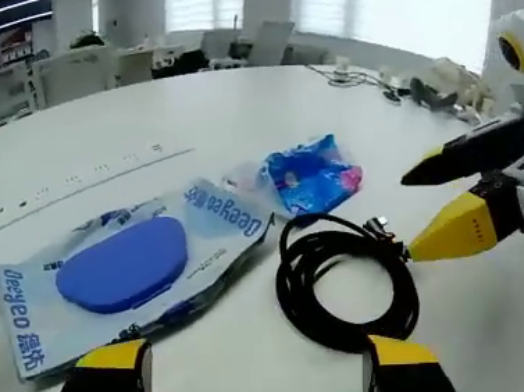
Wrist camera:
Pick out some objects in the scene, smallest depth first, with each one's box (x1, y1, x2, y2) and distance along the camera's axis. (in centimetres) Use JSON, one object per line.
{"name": "coiled black cable", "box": [275, 213, 420, 353], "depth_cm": 20.9}
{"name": "blue plastic snack bag", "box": [264, 135, 363, 217], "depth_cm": 31.4}

